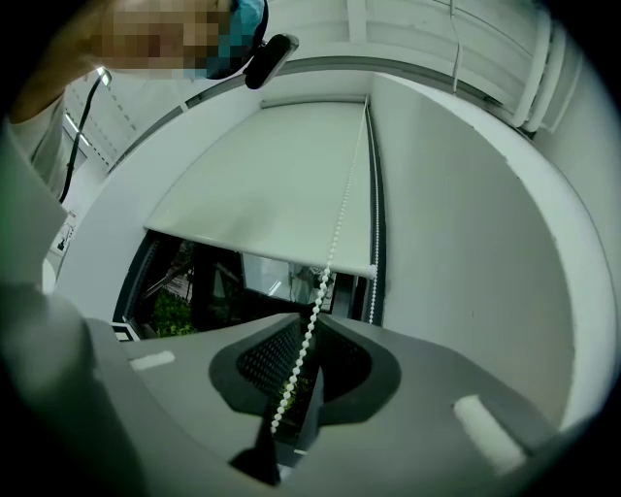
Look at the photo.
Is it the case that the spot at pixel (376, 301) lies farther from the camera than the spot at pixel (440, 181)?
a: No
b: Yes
b
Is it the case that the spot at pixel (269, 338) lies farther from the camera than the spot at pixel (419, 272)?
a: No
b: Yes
a
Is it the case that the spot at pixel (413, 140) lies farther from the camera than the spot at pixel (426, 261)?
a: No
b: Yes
b
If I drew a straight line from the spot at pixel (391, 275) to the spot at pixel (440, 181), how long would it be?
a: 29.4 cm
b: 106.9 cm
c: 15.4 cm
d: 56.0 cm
c
